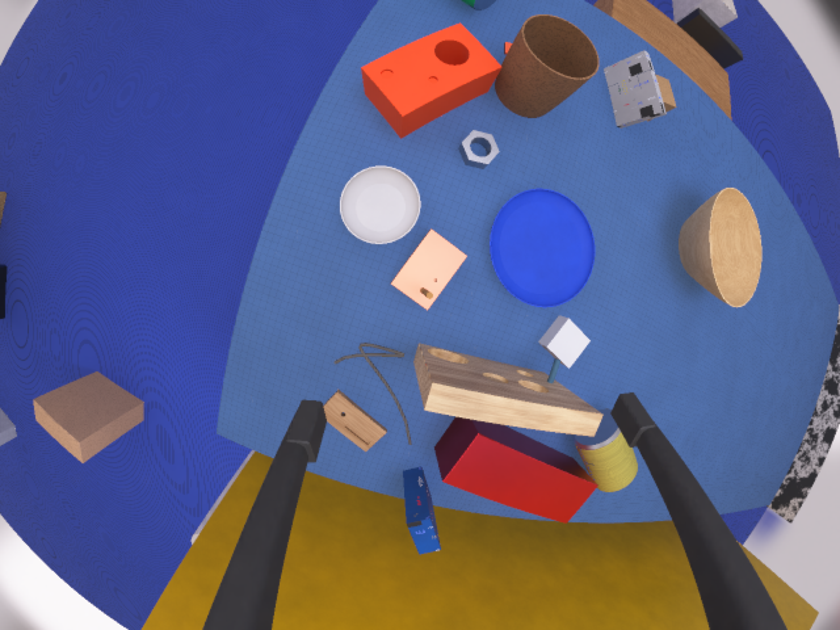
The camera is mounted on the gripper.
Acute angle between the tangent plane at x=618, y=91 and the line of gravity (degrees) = 17
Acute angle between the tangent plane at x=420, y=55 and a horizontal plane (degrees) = 0
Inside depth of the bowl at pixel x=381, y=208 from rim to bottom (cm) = 1.8
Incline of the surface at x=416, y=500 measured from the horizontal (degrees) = 90
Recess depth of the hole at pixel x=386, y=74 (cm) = 0.3
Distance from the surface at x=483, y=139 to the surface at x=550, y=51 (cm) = 15.5
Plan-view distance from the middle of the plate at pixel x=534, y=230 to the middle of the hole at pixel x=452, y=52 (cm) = 24.4
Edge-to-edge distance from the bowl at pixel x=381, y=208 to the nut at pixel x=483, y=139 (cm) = 6.8
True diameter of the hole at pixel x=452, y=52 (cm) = 3.9
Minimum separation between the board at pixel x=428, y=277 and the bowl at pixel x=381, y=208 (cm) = 1.7
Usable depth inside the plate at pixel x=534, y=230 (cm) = 1.1
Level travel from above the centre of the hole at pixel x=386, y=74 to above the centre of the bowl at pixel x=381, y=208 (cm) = 13.7
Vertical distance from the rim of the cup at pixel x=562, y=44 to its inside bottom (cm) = 10.5
